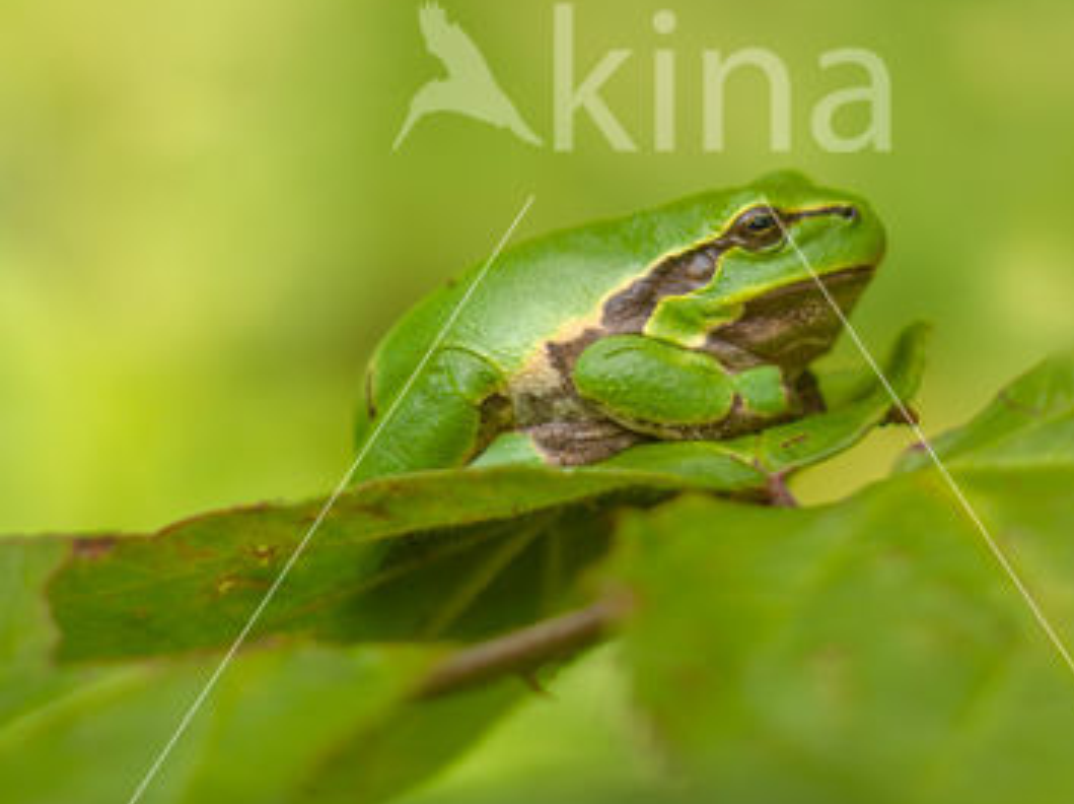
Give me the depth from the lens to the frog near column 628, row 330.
8 in.

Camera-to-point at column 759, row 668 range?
6 in.

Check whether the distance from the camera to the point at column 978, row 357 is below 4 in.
No.

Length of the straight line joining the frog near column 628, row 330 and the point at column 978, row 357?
2 in.

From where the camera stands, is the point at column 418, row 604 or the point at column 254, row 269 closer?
The point at column 418, row 604.

